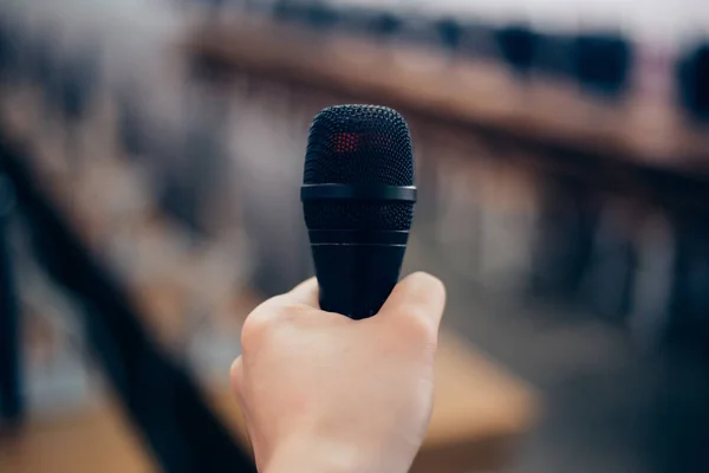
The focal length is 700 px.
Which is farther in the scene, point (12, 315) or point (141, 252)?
point (141, 252)

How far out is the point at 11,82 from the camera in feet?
8.57

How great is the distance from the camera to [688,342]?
2.69m

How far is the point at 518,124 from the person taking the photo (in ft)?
7.19

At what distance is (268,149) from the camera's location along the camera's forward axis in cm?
269

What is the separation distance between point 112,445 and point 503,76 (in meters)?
1.92

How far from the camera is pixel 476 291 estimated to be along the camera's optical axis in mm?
3215

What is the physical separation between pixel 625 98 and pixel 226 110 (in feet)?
4.98

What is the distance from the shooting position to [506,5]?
2916mm

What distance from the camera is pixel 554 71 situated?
243 centimetres

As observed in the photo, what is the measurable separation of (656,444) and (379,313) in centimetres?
197

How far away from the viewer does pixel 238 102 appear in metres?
2.89

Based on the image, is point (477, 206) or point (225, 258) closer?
point (225, 258)

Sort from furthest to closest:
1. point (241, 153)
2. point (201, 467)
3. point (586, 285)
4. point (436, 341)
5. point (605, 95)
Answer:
point (586, 285), point (241, 153), point (605, 95), point (201, 467), point (436, 341)

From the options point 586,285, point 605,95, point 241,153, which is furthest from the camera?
point 586,285

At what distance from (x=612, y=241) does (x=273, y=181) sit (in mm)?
1540

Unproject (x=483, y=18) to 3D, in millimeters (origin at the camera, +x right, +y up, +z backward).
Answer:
(539, 908, -2896)

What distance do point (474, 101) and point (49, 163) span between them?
4.62 ft

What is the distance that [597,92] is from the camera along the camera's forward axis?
2199mm

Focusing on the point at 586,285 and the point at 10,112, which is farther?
the point at 586,285

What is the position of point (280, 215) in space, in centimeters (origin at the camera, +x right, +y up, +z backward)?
(-24, 7, -228)

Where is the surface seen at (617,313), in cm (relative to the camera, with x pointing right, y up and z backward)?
(110, -32, -291)

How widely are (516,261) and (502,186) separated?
498mm
